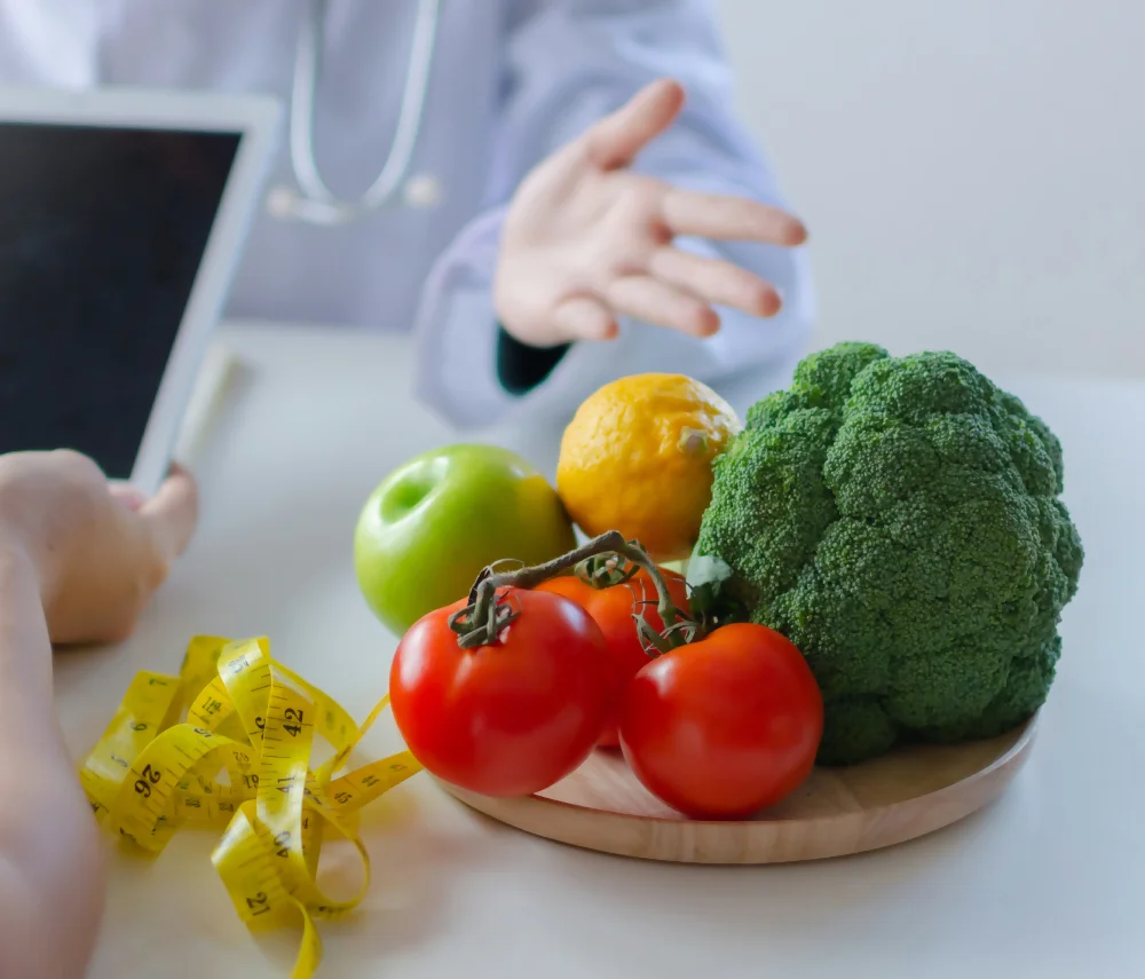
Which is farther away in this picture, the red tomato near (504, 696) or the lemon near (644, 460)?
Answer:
The lemon.
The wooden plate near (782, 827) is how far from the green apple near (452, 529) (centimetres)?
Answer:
About 17.5 centimetres.
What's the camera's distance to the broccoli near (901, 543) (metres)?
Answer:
About 0.610 metres.
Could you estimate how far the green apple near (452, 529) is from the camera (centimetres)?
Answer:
About 68.1 centimetres.
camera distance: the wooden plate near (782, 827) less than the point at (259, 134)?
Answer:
Yep.
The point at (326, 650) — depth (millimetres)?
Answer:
About 728 millimetres.
